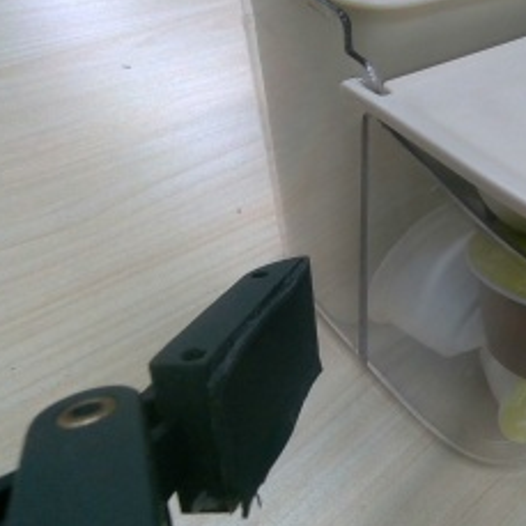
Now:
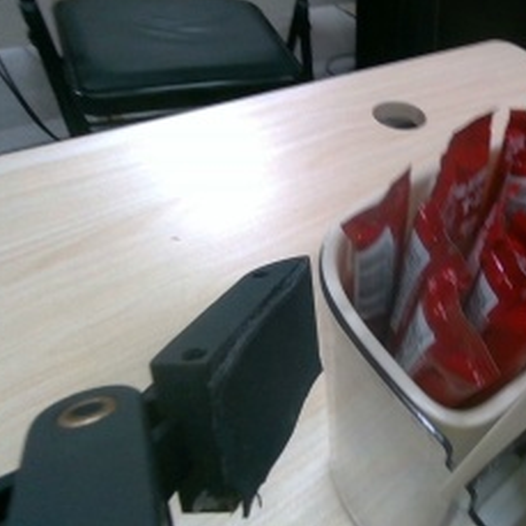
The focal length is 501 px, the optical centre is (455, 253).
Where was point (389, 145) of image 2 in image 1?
hidden
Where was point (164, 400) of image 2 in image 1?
on the gripper
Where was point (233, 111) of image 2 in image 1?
out of view
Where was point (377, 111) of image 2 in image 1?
out of view
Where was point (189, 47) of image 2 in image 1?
out of view
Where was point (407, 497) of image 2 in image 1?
[334, 182]
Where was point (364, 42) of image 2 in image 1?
out of view
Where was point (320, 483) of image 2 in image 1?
hidden
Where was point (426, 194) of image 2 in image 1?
out of view
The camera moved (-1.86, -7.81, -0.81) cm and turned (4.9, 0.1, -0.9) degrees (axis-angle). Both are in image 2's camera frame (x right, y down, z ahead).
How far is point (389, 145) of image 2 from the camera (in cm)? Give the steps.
Same point in image 1: hidden, so can't triangulate
Depth by eye ~ 42.0 cm
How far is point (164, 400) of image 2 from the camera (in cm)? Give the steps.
Same point in image 1: it moves with the camera, so can't triangulate
Depth by eye ~ 6.5 cm
